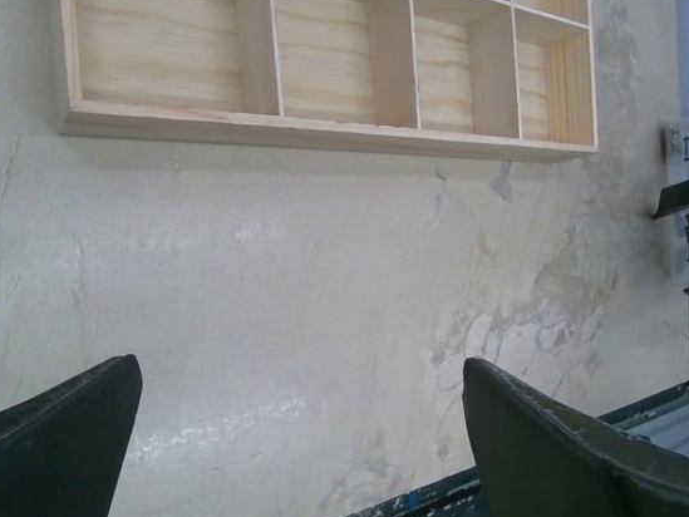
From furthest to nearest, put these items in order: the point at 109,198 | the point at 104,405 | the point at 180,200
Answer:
the point at 180,200 → the point at 109,198 → the point at 104,405

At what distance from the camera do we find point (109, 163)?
31.0cm

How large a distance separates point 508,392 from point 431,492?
1.240 ft

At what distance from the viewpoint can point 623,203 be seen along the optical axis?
24.56 inches

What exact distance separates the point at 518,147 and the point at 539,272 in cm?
14.4

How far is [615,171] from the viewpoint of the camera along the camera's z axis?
61.6 cm

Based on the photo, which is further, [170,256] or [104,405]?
[170,256]

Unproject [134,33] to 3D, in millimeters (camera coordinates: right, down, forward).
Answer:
(-124, -132, 317)

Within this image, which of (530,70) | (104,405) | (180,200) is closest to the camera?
(104,405)

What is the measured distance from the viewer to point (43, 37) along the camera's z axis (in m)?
0.29

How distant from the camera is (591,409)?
582 millimetres

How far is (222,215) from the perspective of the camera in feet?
1.14

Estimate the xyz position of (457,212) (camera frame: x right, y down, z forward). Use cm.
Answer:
(9.6, -3.9, 47.1)

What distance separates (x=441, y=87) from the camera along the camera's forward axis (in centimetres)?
45.8

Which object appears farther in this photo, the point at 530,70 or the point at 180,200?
the point at 530,70

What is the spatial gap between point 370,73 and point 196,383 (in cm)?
25.9

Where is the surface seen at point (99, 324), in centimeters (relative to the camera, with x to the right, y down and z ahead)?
(-14.1, 3.8, 30.4)

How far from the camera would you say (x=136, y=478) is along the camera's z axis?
313mm

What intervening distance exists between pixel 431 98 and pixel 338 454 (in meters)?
0.29

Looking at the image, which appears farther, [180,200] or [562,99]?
[562,99]

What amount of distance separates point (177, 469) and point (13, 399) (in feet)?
0.34

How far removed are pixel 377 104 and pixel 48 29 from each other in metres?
0.22

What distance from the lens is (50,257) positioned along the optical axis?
11.45 inches
